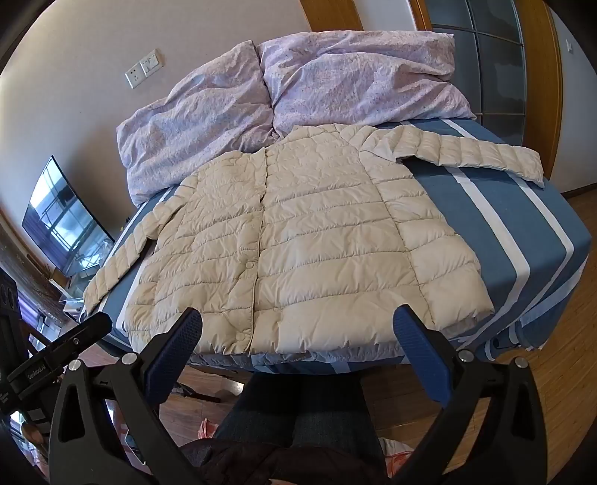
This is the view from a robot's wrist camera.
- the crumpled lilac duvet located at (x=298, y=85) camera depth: 51.6 cm
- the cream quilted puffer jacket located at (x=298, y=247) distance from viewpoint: 28.1 cm
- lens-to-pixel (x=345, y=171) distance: 37.9 cm
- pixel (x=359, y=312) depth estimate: 20.1 cm
